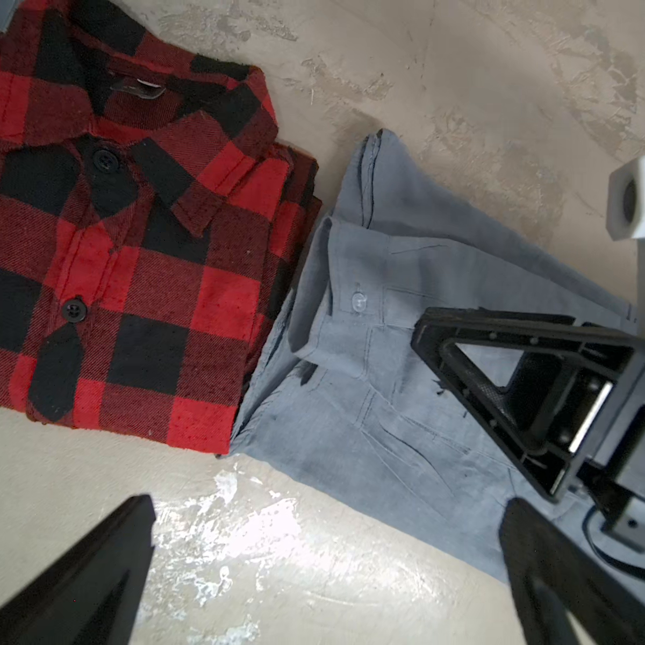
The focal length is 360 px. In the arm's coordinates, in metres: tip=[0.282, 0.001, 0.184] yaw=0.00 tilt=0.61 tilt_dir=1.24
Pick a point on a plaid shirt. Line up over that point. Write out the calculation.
Plaid shirt: pixel (69, 227)
Spot straight below the gripper: (271, 418)
Error right in the image ≈ -0.119 m
Error up in the image ≈ 0.108 m
Image right, in the arm's axes = (cos(yaw), sin(yaw)) = (cos(0.00), sin(0.00)) = (1.000, 0.000)
Image up, in the arm's axes = (-sin(yaw), cos(yaw)) = (0.000, 1.000)
Move = error right × image right + error up × image up = -0.119 × (1.000, 0.000) + 0.108 × (0.000, 1.000) = (-0.119, 0.108) m
Target = tip + move = (0.282, 0.001) + (-0.119, 0.108) = (0.163, 0.109) m
Length of the move = √((-0.119)² + 0.108²) = 0.161 m
Lined up already (within 0.02 m)? 0.161 ≥ 0.02, so no
